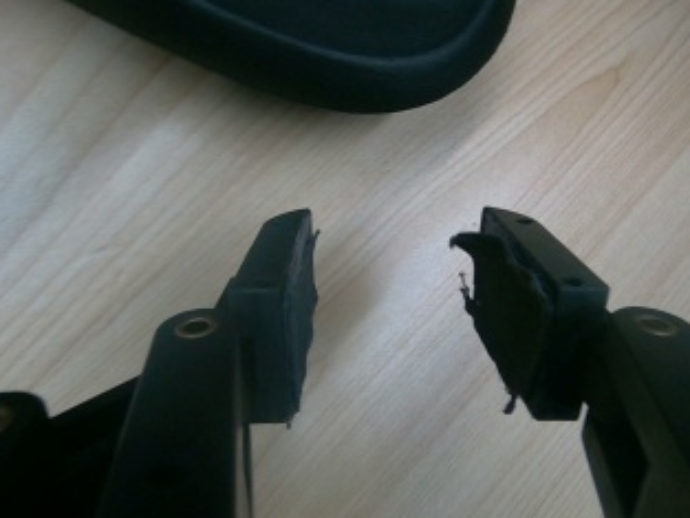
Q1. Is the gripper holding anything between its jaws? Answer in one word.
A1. No

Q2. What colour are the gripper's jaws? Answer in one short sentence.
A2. The gripper's jaws are black.

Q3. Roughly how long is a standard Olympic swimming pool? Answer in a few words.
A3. About 50 metres

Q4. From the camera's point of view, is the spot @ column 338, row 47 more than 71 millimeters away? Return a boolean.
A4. true

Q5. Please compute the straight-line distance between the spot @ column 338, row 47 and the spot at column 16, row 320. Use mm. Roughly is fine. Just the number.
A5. 106

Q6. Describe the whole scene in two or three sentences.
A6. Two dark gripper jaws with ragged, worn inner pads reach in from the bottom of the view, standing open over a pale wood-grain surface. At the top, part of a smooth dark object with a rounded edge is visible.

